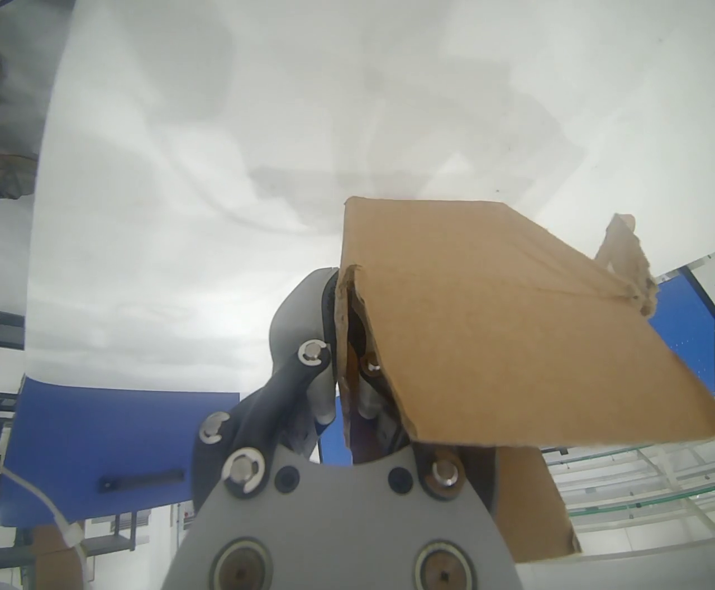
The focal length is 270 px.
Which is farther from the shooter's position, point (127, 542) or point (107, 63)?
point (127, 542)

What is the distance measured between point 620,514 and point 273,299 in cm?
607.2

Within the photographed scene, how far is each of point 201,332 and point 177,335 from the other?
0.024 meters

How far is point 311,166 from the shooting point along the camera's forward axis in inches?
5.07

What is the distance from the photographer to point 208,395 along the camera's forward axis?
627mm

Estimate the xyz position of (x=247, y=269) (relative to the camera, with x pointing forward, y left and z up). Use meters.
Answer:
(0.192, 0.071, 0.019)

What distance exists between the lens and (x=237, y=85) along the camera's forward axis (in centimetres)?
9.5

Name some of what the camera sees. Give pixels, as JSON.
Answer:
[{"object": "brown cardboard carton", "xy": [503, 346]}]

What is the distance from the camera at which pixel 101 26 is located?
0.235ft

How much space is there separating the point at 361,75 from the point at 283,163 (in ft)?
0.162

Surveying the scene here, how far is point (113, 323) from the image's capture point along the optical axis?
232 mm

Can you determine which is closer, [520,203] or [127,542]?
[520,203]

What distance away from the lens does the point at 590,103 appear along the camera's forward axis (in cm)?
11.8

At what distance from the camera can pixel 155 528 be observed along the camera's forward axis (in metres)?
4.742

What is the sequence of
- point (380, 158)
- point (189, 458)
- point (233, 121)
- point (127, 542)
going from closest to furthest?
point (233, 121), point (380, 158), point (189, 458), point (127, 542)

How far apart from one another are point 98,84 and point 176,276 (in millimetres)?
123

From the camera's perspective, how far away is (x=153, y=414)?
0.520 metres

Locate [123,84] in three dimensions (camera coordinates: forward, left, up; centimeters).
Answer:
(8.7, 8.0, 7.5)
